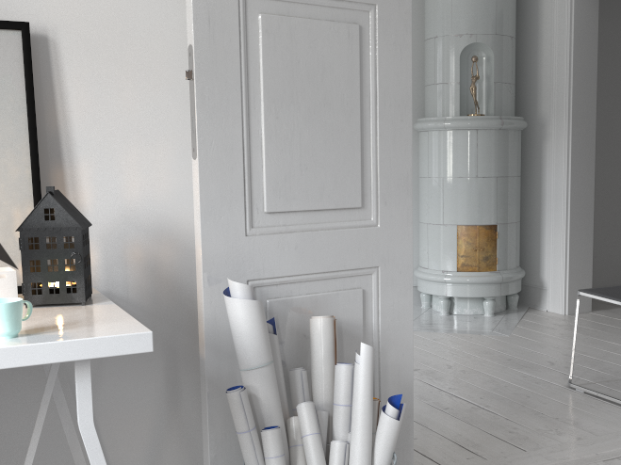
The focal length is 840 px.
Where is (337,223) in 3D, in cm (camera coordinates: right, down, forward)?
(7, -2, 227)

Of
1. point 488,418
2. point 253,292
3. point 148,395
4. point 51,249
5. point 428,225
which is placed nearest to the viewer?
point 51,249

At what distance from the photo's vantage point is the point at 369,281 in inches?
92.3

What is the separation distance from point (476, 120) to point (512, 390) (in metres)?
2.18

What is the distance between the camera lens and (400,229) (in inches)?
93.9

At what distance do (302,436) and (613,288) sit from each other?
2.31m

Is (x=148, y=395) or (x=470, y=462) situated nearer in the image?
(x=148, y=395)

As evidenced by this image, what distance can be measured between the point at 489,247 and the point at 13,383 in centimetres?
396

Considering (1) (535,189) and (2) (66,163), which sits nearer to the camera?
(2) (66,163)

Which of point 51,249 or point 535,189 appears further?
point 535,189

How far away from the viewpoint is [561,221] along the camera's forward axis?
556 centimetres

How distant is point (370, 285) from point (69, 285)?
871mm

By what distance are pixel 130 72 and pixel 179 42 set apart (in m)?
0.15

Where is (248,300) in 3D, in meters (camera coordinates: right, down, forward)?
(-0.15, 0.16, 2.00)

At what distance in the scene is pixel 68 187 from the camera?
2.08 m

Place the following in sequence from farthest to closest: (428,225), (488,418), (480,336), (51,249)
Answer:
(428,225)
(480,336)
(488,418)
(51,249)

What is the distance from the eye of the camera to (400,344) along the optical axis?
94.9 inches

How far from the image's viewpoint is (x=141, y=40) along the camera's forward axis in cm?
212

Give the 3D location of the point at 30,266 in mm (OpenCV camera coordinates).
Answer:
(-596, 75, 1835)

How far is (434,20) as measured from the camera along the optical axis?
220 inches

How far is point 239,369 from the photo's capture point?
6.66 feet

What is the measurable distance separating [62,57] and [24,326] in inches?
30.0

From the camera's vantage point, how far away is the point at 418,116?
593 cm
